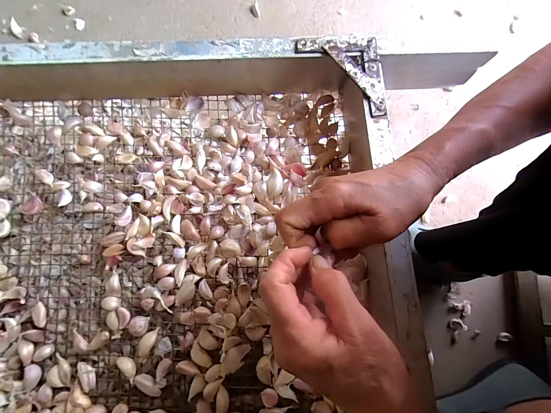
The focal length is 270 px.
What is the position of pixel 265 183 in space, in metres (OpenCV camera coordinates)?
(-0.012, -0.029, 0.342)

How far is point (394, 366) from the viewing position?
168 millimetres

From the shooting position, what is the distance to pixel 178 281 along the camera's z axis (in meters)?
0.32

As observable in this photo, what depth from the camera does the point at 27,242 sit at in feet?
1.17

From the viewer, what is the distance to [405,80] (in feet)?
1.16

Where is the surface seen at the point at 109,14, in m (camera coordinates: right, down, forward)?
(-0.315, -0.364, 0.512)

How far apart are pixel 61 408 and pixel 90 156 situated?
29.9 cm

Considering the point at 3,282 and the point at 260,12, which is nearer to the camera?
the point at 3,282

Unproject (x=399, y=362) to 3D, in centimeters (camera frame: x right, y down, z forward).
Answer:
(7.8, 9.8, 17.0)

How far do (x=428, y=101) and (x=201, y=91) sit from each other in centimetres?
44.4

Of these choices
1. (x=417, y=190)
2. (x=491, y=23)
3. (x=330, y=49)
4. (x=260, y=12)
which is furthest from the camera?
(x=491, y=23)

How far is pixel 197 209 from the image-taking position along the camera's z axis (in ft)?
1.12

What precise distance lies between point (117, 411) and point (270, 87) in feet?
1.41

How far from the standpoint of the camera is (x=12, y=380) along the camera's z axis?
0.31 m

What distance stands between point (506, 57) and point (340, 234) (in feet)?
3.05

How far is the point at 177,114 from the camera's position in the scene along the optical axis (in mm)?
368

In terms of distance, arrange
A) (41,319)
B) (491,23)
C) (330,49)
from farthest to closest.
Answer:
(491,23) → (41,319) → (330,49)

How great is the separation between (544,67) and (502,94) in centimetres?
4.1

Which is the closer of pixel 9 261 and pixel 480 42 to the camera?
pixel 9 261

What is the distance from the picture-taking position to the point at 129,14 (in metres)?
0.52

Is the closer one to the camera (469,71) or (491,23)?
(469,71)

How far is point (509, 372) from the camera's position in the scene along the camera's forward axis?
1.417ft

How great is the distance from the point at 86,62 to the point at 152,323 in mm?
313
